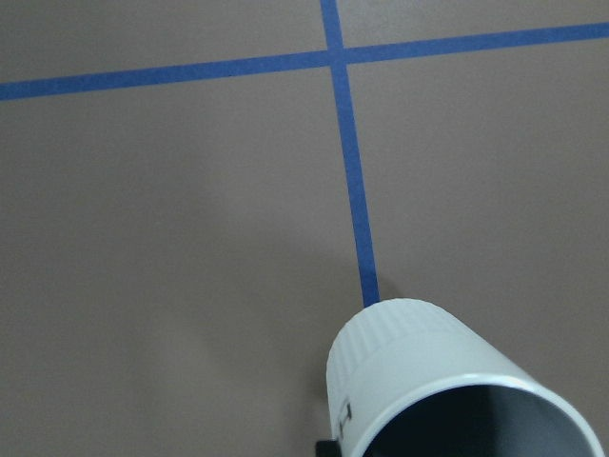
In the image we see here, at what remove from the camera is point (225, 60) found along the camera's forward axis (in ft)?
0.856

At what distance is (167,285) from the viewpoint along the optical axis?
0.826 feet

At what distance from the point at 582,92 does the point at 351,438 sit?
26.4cm

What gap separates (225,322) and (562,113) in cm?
24.3

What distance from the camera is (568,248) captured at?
0.270 m

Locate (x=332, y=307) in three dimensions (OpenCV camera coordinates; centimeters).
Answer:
(1.6, 4.7, 25.8)

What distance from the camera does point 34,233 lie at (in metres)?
0.248

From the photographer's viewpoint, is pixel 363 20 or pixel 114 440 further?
pixel 363 20

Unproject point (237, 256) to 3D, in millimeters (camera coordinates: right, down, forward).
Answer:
(-40, 17, 255)

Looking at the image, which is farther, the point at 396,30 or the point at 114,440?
the point at 396,30

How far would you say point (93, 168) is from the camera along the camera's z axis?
0.252m

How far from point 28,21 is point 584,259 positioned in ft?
1.185

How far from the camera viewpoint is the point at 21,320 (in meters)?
0.245

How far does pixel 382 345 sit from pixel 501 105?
0.620ft

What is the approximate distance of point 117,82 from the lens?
0.839 ft

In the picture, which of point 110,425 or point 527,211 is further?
point 527,211

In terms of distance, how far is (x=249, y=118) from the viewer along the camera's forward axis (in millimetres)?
260

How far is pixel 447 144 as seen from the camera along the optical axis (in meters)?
0.268

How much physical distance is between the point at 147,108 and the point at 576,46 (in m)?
0.268

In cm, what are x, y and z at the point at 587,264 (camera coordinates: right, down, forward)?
(17.4, 2.3, 27.0)

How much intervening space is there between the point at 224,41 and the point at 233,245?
121 millimetres
